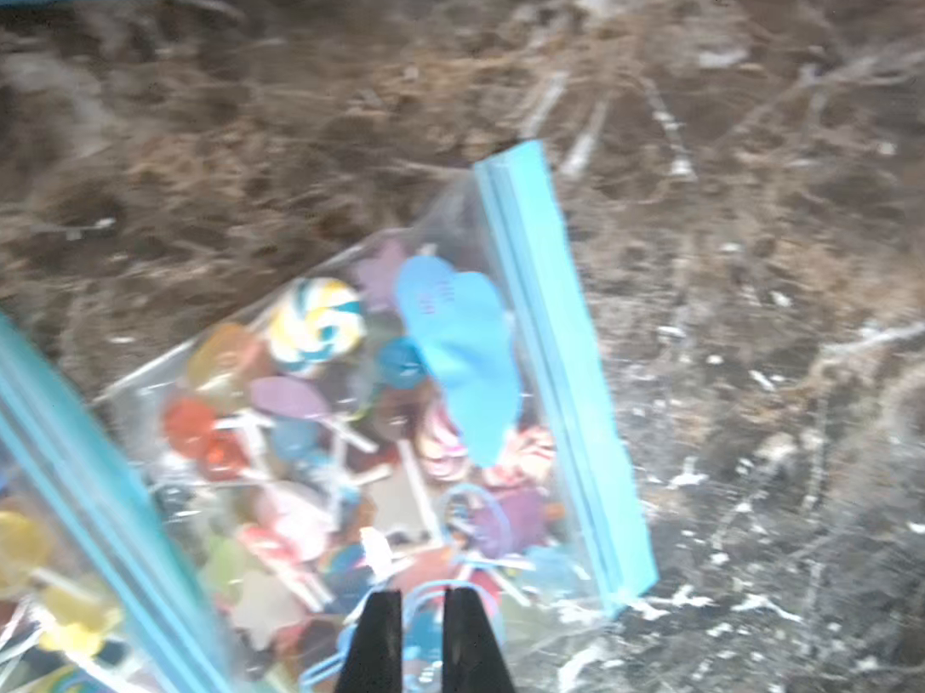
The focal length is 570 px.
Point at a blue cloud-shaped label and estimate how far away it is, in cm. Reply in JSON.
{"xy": [459, 355], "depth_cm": 16.0}
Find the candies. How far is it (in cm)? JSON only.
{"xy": [318, 324], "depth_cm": 15.6}
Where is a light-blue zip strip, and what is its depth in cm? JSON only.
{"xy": [568, 369], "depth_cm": 19.0}
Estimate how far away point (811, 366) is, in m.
0.20
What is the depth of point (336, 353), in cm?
15.8
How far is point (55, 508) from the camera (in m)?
0.16
